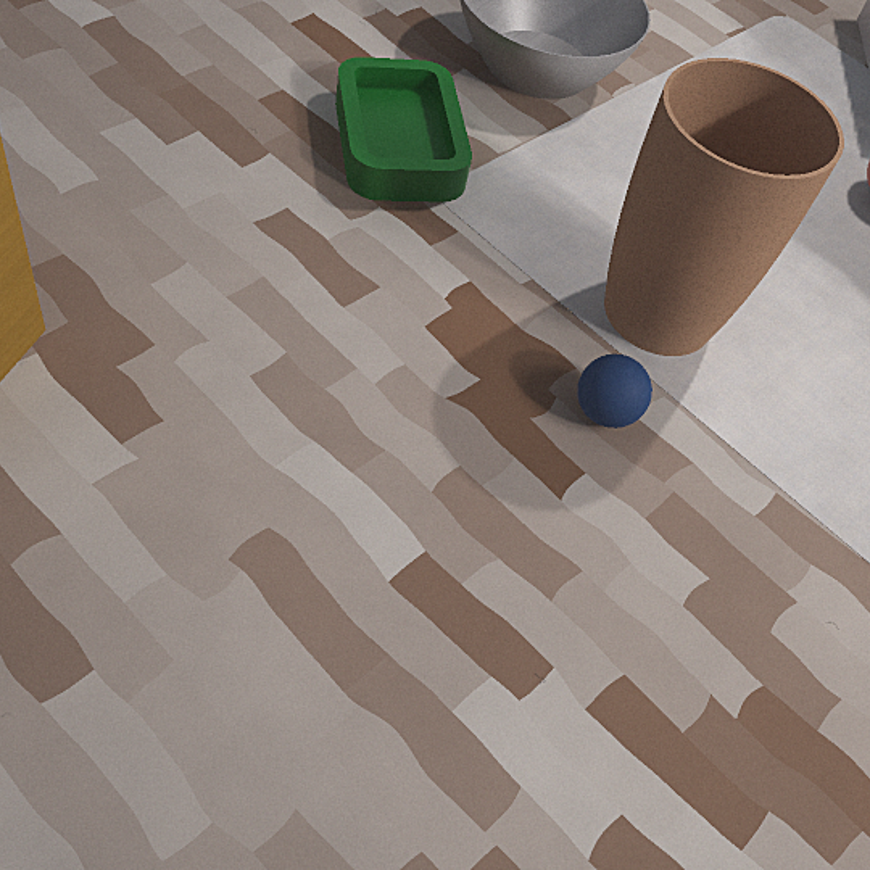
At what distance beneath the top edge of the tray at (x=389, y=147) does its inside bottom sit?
1 centimetre
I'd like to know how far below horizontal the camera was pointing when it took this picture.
53 deg
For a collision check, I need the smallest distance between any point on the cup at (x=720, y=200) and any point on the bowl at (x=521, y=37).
10 centimetres
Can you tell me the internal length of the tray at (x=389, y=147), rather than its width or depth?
7 centimetres
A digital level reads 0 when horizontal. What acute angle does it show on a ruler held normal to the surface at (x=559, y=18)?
35 deg
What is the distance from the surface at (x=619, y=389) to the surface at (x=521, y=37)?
28 centimetres
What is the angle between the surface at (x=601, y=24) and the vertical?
32 deg
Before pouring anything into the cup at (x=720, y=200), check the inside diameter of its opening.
7 centimetres
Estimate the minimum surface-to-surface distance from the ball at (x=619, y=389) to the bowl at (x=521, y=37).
18 centimetres
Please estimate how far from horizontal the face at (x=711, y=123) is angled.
89 deg
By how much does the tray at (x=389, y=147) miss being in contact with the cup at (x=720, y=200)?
8 centimetres
